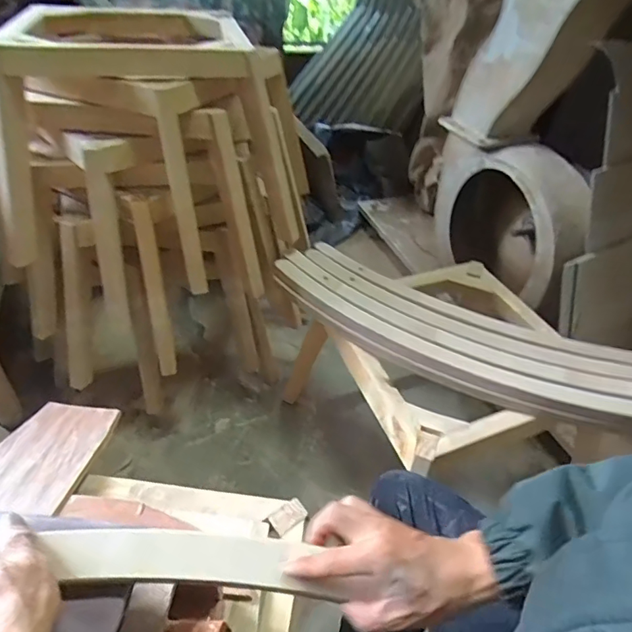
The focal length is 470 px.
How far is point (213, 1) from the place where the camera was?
1.501 m

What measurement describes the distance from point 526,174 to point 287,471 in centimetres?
94.5

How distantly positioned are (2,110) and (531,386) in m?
1.062

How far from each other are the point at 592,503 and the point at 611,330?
1169 mm

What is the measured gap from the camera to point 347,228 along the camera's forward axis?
202.4 centimetres

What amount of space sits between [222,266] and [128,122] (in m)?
0.365

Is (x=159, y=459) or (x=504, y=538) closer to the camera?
(x=504, y=538)

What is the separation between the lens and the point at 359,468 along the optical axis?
1.139 m

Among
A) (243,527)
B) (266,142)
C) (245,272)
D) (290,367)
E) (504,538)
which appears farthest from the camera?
(290,367)

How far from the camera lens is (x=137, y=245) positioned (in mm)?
983

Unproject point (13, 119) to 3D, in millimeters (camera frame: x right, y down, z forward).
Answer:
(-543, -355, 850)

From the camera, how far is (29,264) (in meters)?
0.992

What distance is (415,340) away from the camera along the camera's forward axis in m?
0.901

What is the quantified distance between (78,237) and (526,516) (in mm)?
947

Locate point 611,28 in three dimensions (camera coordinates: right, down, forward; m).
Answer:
(0.719, -0.698, 1.075)

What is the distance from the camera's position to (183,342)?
1.486 m

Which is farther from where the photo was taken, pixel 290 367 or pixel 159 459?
pixel 290 367

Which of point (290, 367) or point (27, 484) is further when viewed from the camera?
point (290, 367)

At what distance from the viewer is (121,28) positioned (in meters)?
1.130

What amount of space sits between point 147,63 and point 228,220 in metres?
0.331

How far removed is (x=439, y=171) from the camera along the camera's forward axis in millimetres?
1739

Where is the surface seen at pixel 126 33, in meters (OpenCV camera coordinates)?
(-0.462, -0.693, 1.136)

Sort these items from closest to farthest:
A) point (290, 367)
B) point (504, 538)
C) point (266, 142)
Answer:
point (504, 538) → point (266, 142) → point (290, 367)
